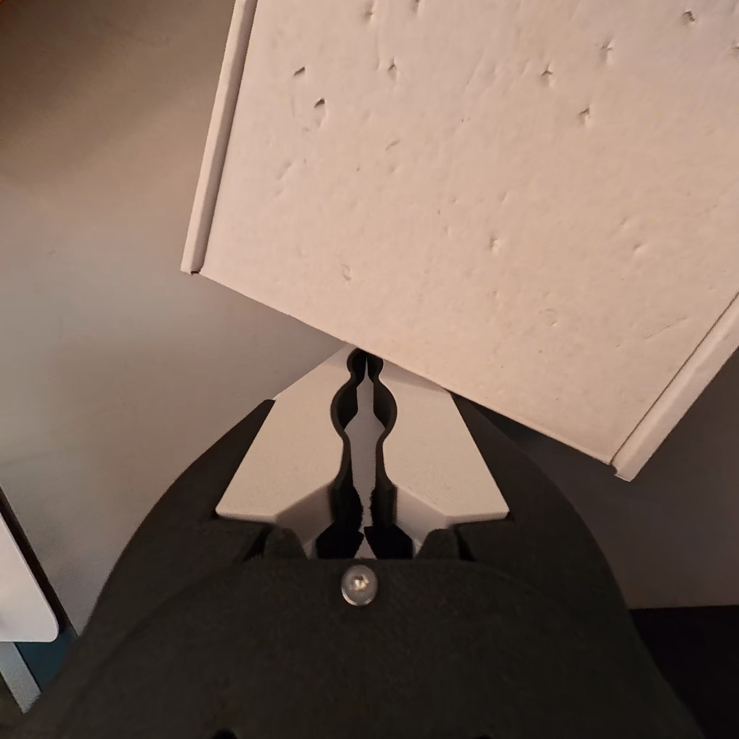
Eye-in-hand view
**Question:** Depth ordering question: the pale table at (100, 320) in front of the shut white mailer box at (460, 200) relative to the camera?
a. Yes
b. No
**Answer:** b. No

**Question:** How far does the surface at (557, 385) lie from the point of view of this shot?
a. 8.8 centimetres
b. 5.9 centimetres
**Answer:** a. 8.8 centimetres

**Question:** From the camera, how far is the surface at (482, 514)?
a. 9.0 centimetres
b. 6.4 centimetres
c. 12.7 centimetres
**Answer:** b. 6.4 centimetres

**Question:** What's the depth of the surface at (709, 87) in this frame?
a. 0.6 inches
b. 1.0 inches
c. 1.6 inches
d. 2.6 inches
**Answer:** d. 2.6 inches

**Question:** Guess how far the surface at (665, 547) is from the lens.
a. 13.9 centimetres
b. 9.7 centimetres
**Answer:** a. 13.9 centimetres

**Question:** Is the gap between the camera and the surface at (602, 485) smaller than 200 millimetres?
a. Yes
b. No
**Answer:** a. Yes

